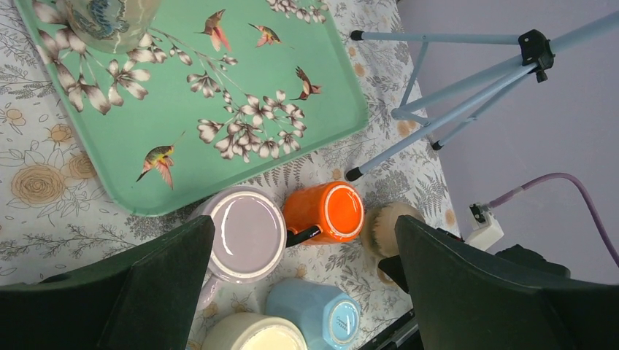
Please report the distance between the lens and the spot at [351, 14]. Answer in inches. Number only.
25.5
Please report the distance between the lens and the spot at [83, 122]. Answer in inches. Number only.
12.9
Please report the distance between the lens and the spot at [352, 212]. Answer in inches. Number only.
16.9
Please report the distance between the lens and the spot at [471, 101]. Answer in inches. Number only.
18.0
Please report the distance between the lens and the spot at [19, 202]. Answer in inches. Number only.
11.4
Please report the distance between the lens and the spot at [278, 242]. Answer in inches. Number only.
13.8
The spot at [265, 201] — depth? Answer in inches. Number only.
13.8
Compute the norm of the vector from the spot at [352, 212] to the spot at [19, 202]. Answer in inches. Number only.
14.1
